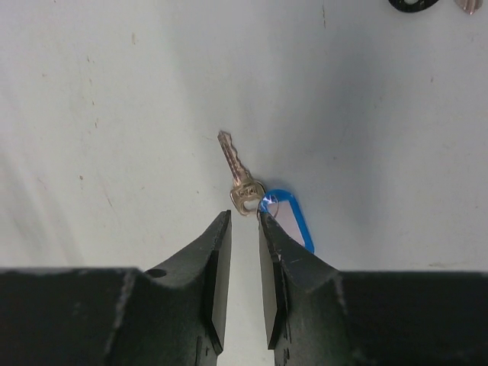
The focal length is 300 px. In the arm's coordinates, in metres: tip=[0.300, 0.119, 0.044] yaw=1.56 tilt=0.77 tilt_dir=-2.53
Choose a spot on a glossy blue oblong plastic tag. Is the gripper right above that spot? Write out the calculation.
Glossy blue oblong plastic tag: pixel (278, 202)
Where the gripper would land: (268, 202)
Error right in the picture ≈ 0.005 m
Error up in the picture ≈ 0.000 m
Picture right, in the arm's axes = (cos(yaw), sin(yaw)) = (cos(1.56), sin(1.56)) = (0.011, 1.000)
Picture up, in the arm's axes = (-sin(yaw), cos(yaw)) = (-1.000, 0.011)
Move = error right × picture right + error up × picture up = 0.005 × (0.011, 1.000) + 0.000 × (-1.000, 0.011) = (0.000, 0.005) m
Target = tip + move = (0.300, 0.119) + (0.000, 0.005) = (0.300, 0.124) m
Distance to move = √(0.000² + 0.005²) = 0.005 m
Lined up (within 0.02 m)? 0.005 < 0.02, so yes
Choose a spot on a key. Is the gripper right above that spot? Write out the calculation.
Key: pixel (248, 190)
Where the gripper would land: (268, 202)
Error right in the picture ≈ -0.015 m
Error up in the picture ≈ 0.005 m
Picture right, in the arm's axes = (cos(yaw), sin(yaw)) = (cos(1.56), sin(1.56)) = (0.011, 1.000)
Picture up, in the arm's axes = (-sin(yaw), cos(yaw)) = (-1.000, 0.011)
Move = error right × picture right + error up × picture up = -0.015 × (0.011, 1.000) + 0.005 × (-1.000, 0.011) = (-0.005, -0.015) m
Target = tip + move = (0.300, 0.119) + (-0.005, -0.015) = (0.295, 0.104) m
Distance to move = √((-0.005)² + (-0.015)²) = 0.016 m
Lined up (within 0.02 m)? 0.016 < 0.02, so yes
